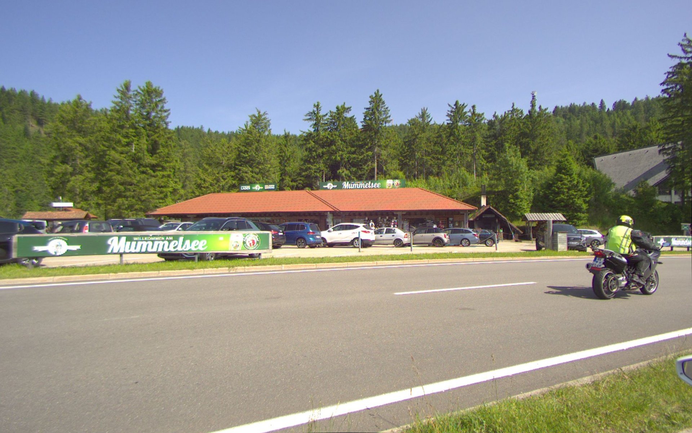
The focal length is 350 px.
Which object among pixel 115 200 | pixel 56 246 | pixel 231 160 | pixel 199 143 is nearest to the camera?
pixel 56 246

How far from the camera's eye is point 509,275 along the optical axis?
9446mm

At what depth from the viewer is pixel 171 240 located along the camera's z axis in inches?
376

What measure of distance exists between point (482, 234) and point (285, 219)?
21.9 meters

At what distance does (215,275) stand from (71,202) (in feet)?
151

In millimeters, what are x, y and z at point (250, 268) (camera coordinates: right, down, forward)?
(-2625, 1259, 9492)

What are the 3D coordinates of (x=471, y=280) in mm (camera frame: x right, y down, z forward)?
(2943, 1409, 8502)

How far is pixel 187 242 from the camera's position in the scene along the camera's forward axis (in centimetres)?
973

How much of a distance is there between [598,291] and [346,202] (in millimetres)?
34542

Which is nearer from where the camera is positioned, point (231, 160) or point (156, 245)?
point (156, 245)

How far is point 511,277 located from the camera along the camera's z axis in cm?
893

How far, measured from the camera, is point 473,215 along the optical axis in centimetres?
3945

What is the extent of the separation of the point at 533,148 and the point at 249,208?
208ft

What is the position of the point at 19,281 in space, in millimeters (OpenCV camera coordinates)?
(-6858, 1252, 7393)

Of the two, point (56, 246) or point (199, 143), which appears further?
point (199, 143)

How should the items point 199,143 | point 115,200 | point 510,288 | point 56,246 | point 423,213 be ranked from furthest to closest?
point 199,143
point 115,200
point 423,213
point 56,246
point 510,288

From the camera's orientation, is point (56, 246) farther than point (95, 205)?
No

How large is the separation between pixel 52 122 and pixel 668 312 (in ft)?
209

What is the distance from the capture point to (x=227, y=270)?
9.22 meters

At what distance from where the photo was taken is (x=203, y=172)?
2537 inches

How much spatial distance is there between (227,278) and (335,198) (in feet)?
114

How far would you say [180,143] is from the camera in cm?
7483

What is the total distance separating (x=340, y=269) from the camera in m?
9.85
